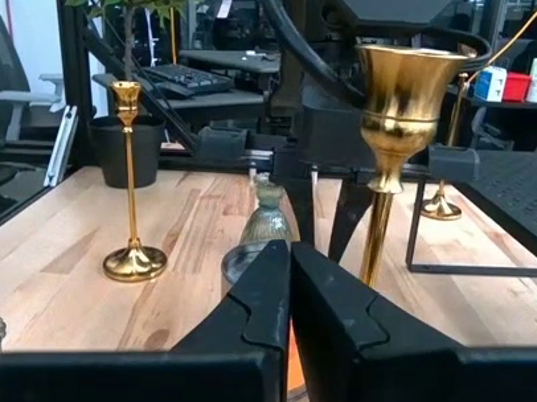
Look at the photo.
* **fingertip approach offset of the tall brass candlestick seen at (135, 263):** 30 cm
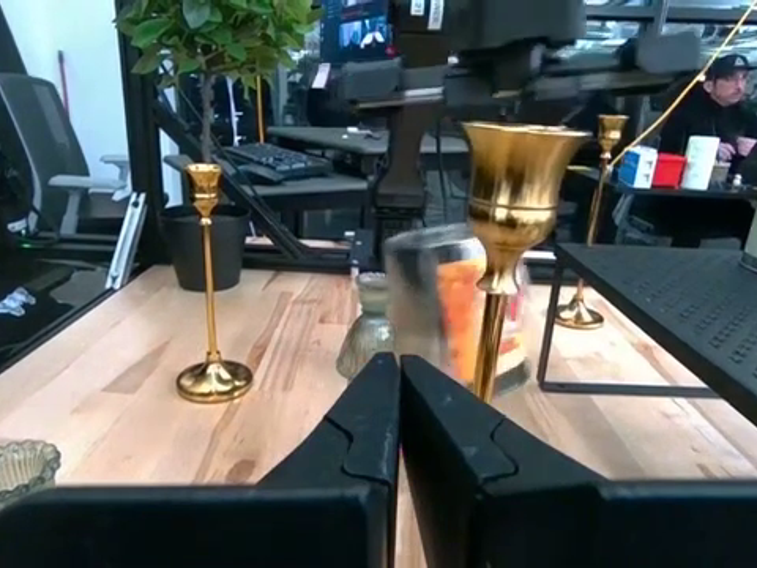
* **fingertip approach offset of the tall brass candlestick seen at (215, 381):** 30 cm
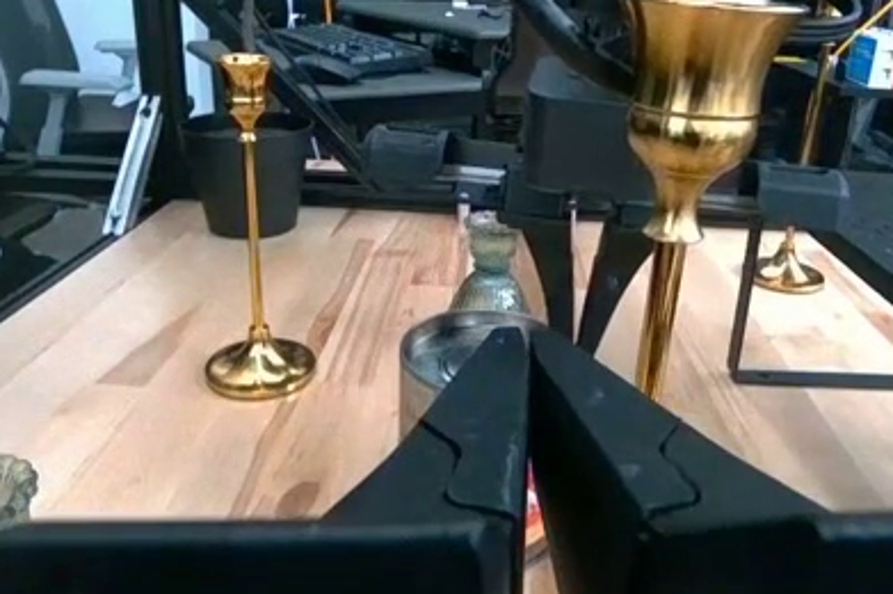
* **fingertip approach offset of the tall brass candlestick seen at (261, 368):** 30 cm
